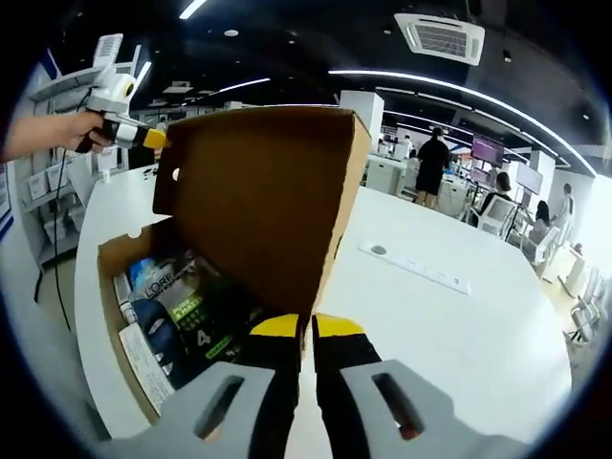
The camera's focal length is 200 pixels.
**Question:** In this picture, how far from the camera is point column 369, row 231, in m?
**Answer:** 0.545 metres.

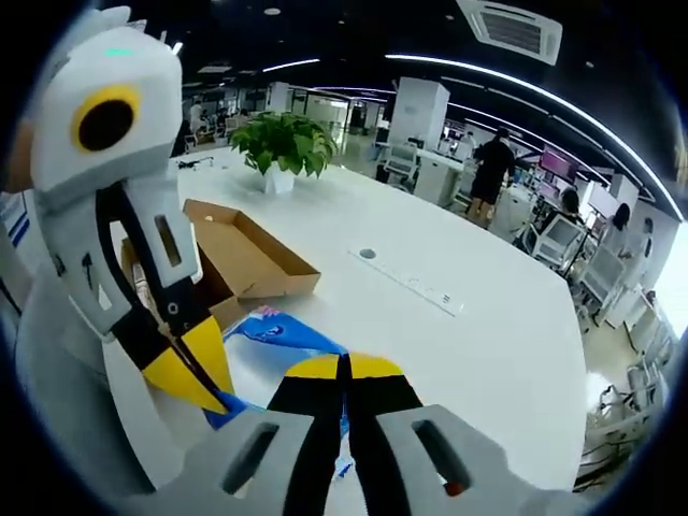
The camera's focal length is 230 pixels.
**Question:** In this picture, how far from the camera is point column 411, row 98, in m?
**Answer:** 4.322 metres.

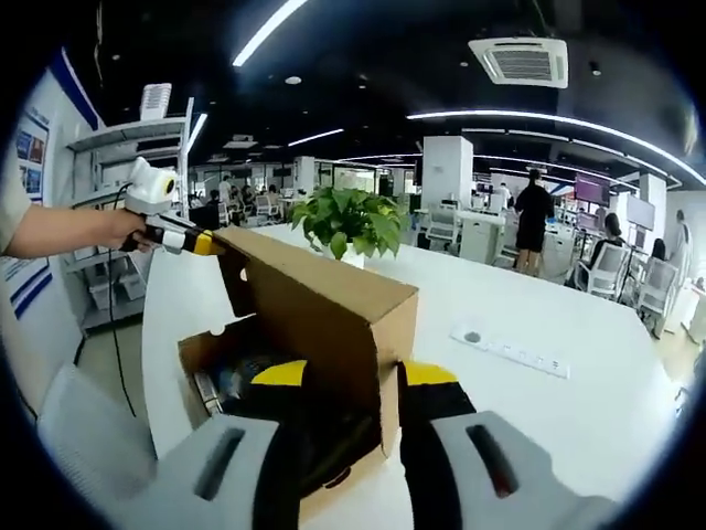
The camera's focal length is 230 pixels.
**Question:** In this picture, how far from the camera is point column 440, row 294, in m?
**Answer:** 0.658 metres.

